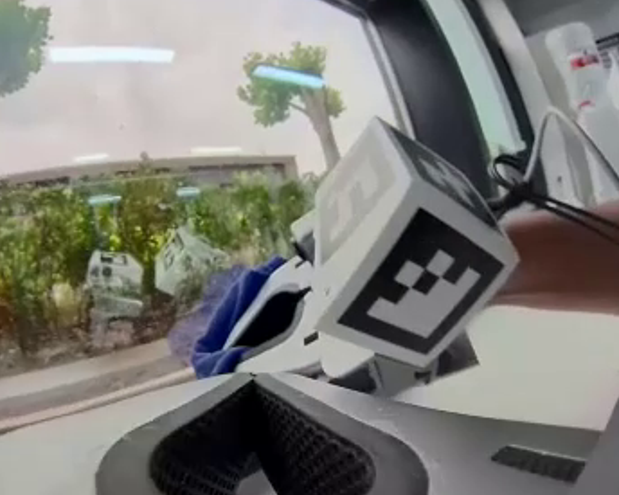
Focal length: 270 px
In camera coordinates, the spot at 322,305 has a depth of 9.8 cm.
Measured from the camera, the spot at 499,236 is 8.9 cm away.
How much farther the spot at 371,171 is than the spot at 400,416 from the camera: 3.1 cm.
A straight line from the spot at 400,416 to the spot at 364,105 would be 53.5 cm long.
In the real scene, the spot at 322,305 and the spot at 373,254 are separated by 2.7 cm, point to point.
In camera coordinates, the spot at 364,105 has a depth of 49.4 cm.
